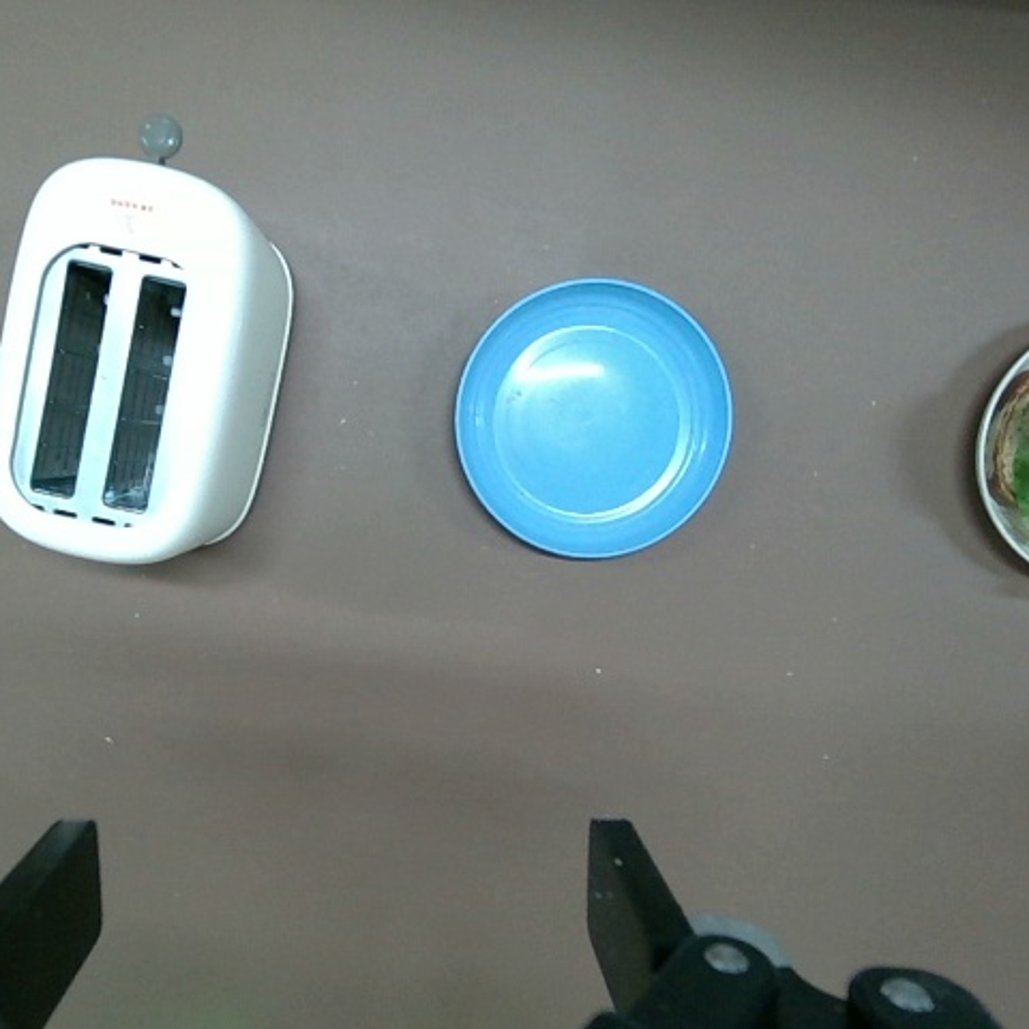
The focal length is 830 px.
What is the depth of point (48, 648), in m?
0.633
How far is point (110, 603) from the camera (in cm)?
62.9
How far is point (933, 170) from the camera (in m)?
0.594
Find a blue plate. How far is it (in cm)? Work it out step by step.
Pixel: (594, 391)
Edges: (495, 517), (692, 320)
Apparent span = √((692 − 495)² + (517 − 320)²) = 279 px
True span ≈ 19.6 cm
Depth = focal length × true span / apparent span = 830 × 19.6 / 279 = 58.3 cm
